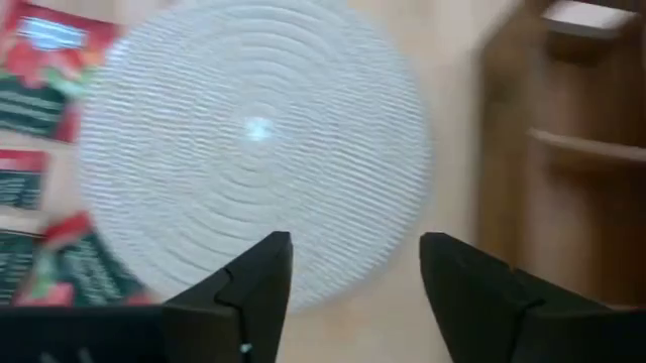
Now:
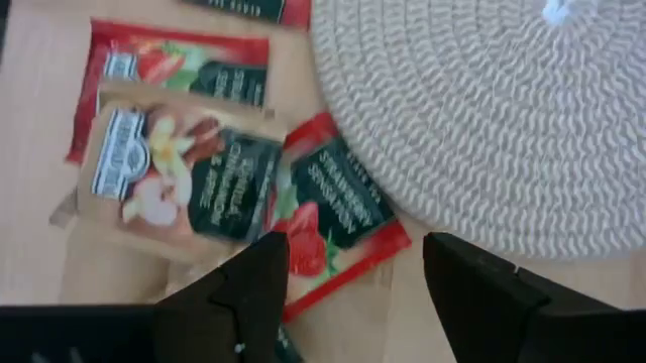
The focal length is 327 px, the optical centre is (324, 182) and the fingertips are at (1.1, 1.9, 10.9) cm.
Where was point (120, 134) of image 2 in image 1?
out of view
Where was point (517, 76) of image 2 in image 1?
[231, 178]
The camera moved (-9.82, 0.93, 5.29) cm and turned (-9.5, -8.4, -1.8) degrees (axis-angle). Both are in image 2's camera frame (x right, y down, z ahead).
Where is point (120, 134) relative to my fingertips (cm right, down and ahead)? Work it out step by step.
Same point in image 1: out of view, so can't triangulate
Depth by eye ≈ 12.4 cm
Right of the camera = (x - centre x) * depth / focal length = (120 - 324) * 12.4 / 327 = -7.7 cm
Down from the camera = (y - centre y) * depth / focal length = (134 - 182) * 12.4 / 327 = -1.8 cm
From the fingertips = (right, down, depth) - fingertips = (-7.7, -1.8, 12.4) - (1.1, 1.9, 10.9) = (-8.8, -3.7, 1.5) cm
Would closing now pinch that exact spot? no
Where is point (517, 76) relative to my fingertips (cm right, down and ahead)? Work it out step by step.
Same point in image 1: (231, 178)
Lens distortion: small
Without the rotation = (231, 178) rotated by (9.5, 8.4, 1.8) degrees = (281, 122)
Shift in x = 281 - 517 = -236 px
Pixels from centre = 281 - 324 = -43 px
Depth = (focal length * move right - pixels from centre * move ahead) / shift = (327 * (-9.82) - (-43) * 5.29) / (-236) = (-3211.14 - (-227.47)) / (-236) = -2983.67 / (-236) = 12.6 cm
Right of the camera = (x - centre x) * depth / focal length = (517 - 324) * 12.6 / 327 = 7.4 cm
Down from the camera = (y - centre y) * depth / focal length = (76 - 182) * 12.6 / 327 = -4.1 cm
From the fingertips = (right, down, depth) - fingertips = (7.4, -4.1, 12.6) - (1.1, 1.9, 10.9) = (6.3, -6.0, 1.7) cm
Would closing now pinch that exact spot? no
